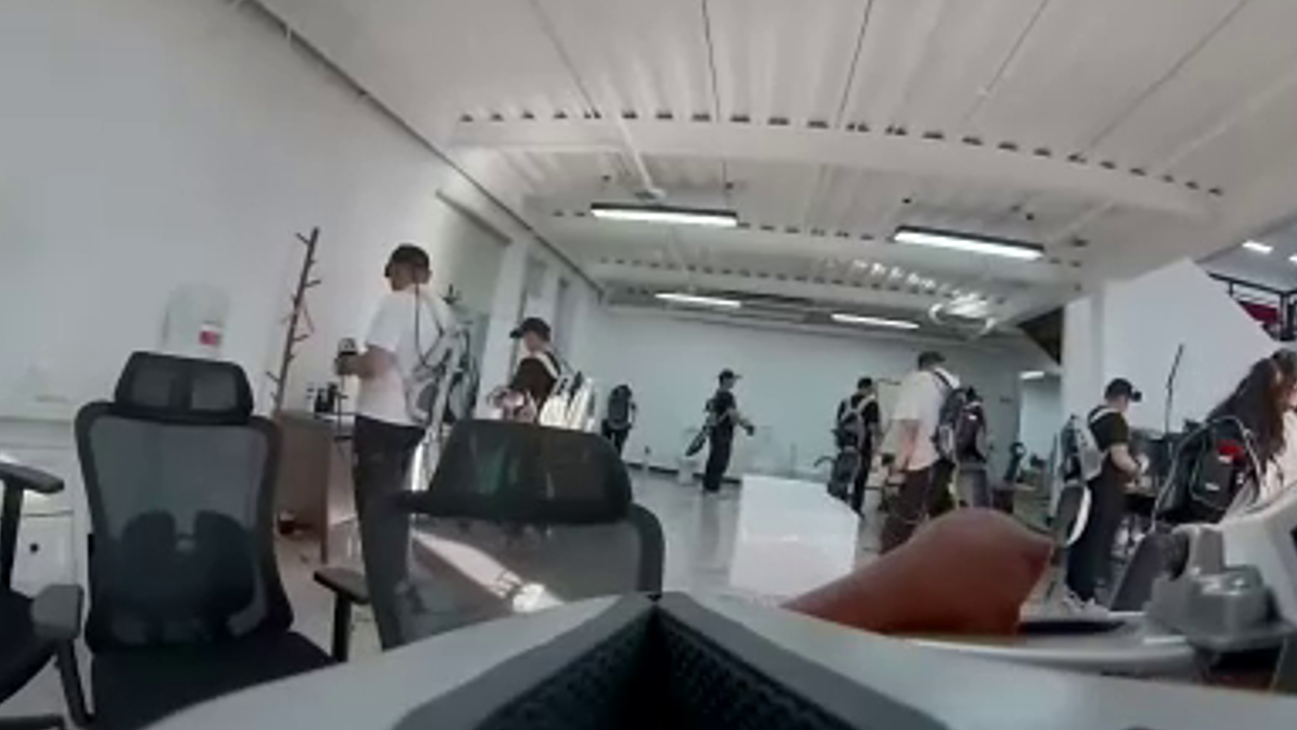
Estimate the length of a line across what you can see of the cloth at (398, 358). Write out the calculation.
True size ≈ 62.5 cm
Endpoints: (378, 420), (422, 288)
Apparent size = √((422 − 378)² + (420 − 288)²) = 139 px
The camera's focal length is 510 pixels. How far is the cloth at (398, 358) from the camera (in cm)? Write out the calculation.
Depth = focal length × true size ÷ apparent size = 510 × 62.5 ÷ 139 = 229.3 cm
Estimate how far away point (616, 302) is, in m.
5.21
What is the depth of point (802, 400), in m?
4.75
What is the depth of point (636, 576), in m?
0.89
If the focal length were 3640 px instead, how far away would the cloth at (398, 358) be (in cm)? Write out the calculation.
Depth = focal length × true size ÷ apparent size = 3640 × 62.5 ÷ 139 = 1636.7 cm
